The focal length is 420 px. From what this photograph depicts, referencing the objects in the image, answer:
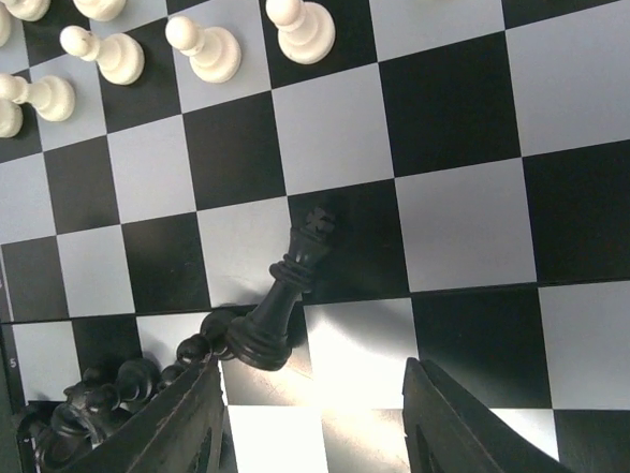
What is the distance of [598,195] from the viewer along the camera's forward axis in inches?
3.98

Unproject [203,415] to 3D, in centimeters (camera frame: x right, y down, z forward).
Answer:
(-2.1, 3.4, 7.8)

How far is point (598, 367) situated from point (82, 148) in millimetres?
170

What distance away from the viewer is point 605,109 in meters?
0.099

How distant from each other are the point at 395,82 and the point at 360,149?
2.0 cm

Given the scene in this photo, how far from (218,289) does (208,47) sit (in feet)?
0.237

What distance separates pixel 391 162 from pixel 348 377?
0.206 feet

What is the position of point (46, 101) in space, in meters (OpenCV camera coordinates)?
(-0.092, -0.046, 0.139)

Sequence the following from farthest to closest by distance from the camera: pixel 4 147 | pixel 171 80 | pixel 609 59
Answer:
pixel 4 147, pixel 171 80, pixel 609 59

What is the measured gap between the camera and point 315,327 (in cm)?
12.5

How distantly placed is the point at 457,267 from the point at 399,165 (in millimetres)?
31

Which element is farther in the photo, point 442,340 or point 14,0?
point 14,0

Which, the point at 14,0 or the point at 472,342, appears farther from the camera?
the point at 14,0

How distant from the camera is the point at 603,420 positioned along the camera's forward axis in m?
0.105

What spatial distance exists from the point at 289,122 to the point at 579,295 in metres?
0.088

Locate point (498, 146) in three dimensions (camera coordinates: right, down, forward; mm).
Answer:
(46, -23, 106)

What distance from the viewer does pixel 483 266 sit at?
0.361 ft

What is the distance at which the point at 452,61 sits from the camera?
10.8cm

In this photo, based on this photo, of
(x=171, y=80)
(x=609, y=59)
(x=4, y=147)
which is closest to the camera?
(x=609, y=59)

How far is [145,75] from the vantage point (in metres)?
0.135

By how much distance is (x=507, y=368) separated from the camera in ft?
0.362

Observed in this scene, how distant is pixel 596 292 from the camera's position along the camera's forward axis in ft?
0.338

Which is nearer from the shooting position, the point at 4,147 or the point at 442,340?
the point at 442,340
